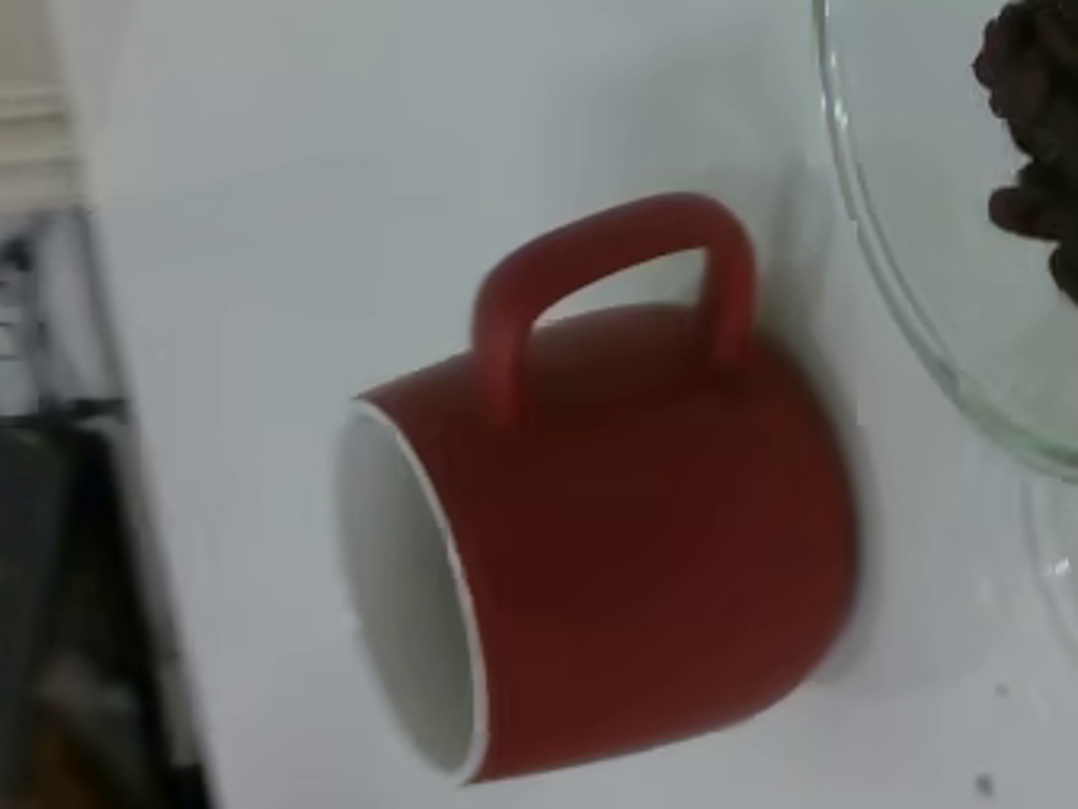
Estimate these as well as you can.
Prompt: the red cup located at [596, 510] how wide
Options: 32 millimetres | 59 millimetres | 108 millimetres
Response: 108 millimetres

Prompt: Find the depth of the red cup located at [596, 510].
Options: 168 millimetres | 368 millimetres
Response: 368 millimetres

